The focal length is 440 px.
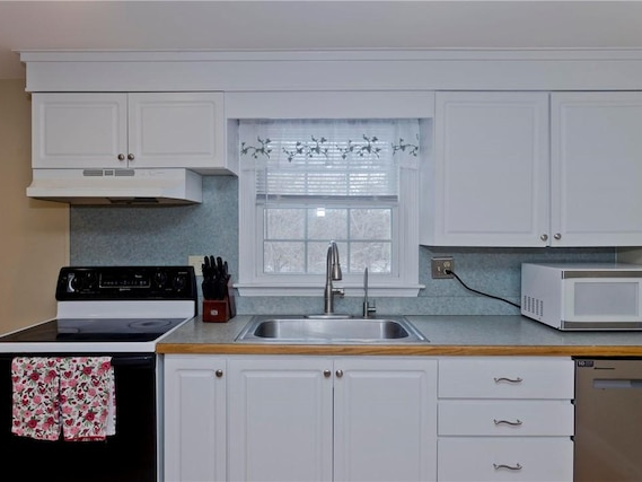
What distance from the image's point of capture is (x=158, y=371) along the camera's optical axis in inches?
68.9

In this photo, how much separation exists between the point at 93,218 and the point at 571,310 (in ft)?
7.88

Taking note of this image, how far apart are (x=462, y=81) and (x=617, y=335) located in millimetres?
1304

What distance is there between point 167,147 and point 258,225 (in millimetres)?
637

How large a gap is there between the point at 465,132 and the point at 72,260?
2132 mm

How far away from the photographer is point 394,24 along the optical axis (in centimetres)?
181

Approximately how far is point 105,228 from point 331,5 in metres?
1.62

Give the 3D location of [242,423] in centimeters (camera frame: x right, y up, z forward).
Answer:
(-32, -73, 177)

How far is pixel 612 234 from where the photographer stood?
6.89ft

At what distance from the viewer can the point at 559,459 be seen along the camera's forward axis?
176 centimetres

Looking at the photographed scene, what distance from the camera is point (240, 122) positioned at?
2.35 meters

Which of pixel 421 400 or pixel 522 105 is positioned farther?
pixel 522 105

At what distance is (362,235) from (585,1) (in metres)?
1.39

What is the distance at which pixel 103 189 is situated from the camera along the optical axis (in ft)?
6.53

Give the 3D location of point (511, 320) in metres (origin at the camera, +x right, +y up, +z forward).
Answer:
(0.97, -0.40, 2.27)

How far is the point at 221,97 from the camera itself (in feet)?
6.77

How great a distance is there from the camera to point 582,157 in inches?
82.2

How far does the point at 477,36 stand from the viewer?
1930mm

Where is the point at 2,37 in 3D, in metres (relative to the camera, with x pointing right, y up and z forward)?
(-1.38, 0.88, 1.88)

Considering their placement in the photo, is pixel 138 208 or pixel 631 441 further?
pixel 138 208

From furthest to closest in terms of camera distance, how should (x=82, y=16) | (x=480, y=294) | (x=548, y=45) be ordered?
1. (x=480, y=294)
2. (x=548, y=45)
3. (x=82, y=16)

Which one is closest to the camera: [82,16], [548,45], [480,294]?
[82,16]

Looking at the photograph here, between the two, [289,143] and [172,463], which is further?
[289,143]
